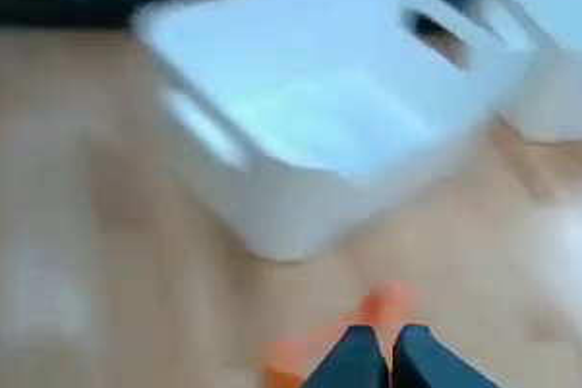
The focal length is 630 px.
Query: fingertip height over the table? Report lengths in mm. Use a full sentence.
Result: The fingertips are 176 millimetres off the table.
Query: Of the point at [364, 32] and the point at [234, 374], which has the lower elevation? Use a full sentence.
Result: Of the point at [364, 32] and the point at [234, 374], the point at [234, 374] is lower.
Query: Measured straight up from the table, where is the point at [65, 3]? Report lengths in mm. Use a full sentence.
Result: The point at [65, 3] is 18 millimetres above the table.
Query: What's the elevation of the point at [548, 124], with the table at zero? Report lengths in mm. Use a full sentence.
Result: Relative to the table, the height of the point at [548, 124] is 19 millimetres.
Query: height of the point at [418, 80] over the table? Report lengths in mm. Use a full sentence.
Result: Relative to the table, the height of the point at [418, 80] is 25 millimetres.
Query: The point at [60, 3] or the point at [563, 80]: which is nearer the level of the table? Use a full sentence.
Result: The one that's lower is the point at [60, 3].
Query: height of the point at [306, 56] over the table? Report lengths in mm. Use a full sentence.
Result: The point at [306, 56] is 21 millimetres above the table.
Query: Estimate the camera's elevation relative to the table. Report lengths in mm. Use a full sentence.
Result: The lens's height over the table is 267 millimetres.
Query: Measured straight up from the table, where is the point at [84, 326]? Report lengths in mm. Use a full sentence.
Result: The point at [84, 326] is 0 millimetres above the table.
